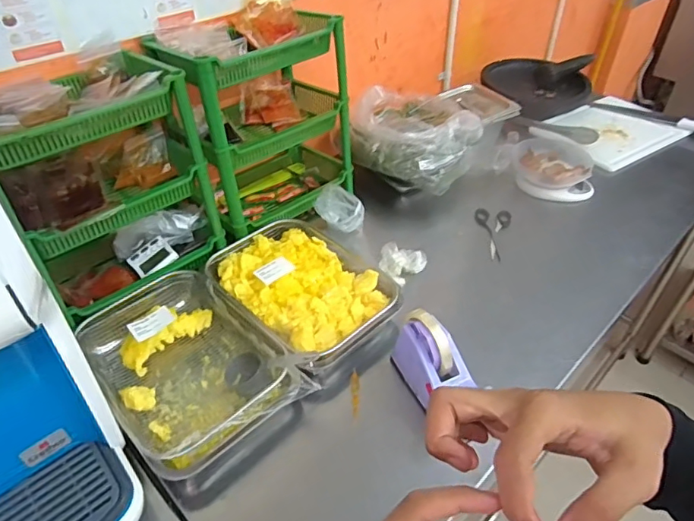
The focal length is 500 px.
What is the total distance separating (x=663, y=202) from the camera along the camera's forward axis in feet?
3.560

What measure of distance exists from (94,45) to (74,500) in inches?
24.79

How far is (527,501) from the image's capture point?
0.238 meters

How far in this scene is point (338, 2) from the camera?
43.66 inches

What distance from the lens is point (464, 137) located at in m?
1.032

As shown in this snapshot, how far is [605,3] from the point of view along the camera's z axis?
2020 mm

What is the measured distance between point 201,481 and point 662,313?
1634mm

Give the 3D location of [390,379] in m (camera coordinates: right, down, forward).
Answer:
(0.065, 0.177, 0.745)

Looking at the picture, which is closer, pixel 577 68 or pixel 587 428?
pixel 587 428

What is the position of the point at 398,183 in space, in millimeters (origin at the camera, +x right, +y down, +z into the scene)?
(109, -164, 1067)

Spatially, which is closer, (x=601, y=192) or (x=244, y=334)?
(x=244, y=334)

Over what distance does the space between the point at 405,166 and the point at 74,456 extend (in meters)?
0.744

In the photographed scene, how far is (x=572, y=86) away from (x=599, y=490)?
1.384 metres

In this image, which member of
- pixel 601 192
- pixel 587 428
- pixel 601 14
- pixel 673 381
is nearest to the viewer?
pixel 587 428

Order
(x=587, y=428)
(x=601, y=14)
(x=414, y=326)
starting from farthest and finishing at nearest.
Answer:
1. (x=601, y=14)
2. (x=414, y=326)
3. (x=587, y=428)

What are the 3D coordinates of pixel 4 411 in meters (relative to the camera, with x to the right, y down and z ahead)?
(-0.330, 0.146, 0.485)

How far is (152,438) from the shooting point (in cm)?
63.4

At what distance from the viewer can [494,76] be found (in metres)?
1.412

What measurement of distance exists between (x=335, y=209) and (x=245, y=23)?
36.9 centimetres

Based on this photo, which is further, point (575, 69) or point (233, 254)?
point (575, 69)

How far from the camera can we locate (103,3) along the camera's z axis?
0.765m

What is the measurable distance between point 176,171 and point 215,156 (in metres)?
0.084

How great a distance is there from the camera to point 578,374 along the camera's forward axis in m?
1.837
